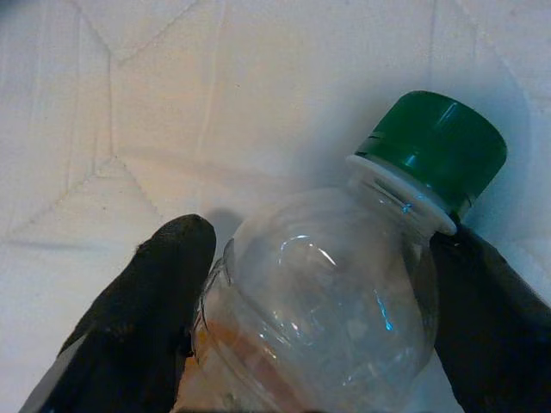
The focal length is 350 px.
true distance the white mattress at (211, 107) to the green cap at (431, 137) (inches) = 3.0
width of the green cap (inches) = 1.1
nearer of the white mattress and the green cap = green cap
